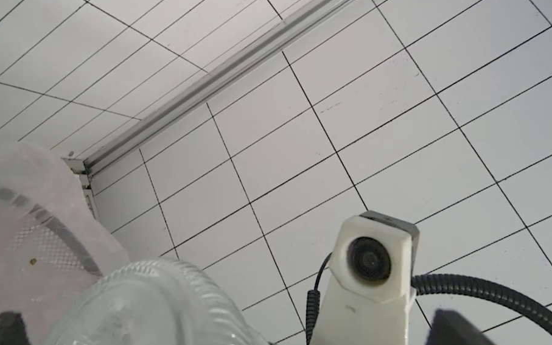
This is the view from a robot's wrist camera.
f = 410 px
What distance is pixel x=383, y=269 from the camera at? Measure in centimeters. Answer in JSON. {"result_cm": 21.9}
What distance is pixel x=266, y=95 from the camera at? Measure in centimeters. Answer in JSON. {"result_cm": 69.5}
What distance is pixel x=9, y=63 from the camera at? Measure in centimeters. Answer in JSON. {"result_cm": 43.7}
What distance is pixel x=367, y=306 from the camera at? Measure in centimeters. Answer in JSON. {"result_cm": 22.1}
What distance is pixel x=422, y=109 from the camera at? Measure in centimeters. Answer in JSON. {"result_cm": 62.5}
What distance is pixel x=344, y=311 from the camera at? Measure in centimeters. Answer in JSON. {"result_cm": 22.4}
